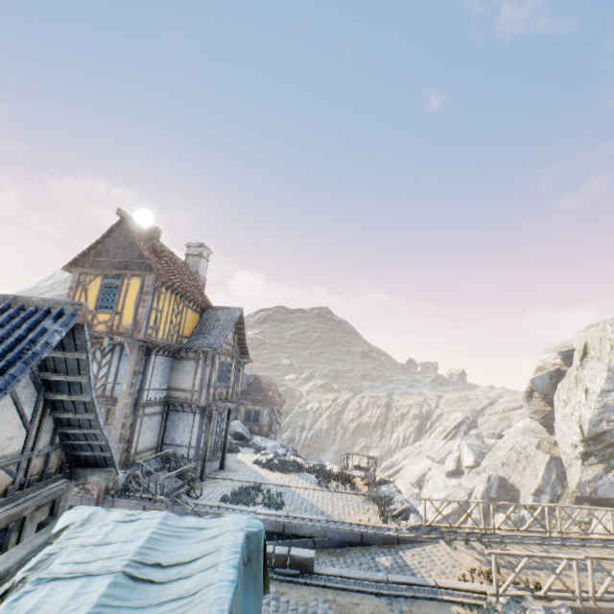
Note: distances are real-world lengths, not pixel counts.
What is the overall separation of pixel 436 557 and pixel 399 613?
388cm

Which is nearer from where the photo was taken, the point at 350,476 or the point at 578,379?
the point at 350,476

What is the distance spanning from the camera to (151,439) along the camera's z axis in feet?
52.9

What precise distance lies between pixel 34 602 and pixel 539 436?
40.7 meters

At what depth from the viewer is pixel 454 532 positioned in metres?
12.7

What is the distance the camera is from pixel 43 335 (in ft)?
13.7

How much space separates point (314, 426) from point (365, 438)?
10050 millimetres

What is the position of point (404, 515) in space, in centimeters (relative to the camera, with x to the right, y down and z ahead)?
(444, 952, 1401)

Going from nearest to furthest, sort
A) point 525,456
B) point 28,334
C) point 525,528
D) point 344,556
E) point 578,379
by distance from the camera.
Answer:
point 28,334
point 344,556
point 525,528
point 578,379
point 525,456

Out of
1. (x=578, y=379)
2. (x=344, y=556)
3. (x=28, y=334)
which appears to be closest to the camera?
(x=28, y=334)

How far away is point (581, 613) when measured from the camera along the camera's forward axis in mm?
8609

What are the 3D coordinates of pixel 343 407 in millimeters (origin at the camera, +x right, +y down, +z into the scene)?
(8181, 22206, 68000)

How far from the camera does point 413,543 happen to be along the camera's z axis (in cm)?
1204

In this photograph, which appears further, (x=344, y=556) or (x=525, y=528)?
(x=525, y=528)

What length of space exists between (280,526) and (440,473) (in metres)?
32.9

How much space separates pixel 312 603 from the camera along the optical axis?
8062 millimetres

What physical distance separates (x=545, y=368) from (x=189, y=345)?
35690 millimetres

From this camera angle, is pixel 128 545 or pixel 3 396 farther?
pixel 128 545

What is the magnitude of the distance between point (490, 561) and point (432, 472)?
32.3 m

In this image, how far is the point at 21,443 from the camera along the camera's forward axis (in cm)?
484

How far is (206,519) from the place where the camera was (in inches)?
218

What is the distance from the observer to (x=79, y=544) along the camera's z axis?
168 inches

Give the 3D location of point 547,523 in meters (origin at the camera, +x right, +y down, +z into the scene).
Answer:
(10.32, 9.29, 13.19)
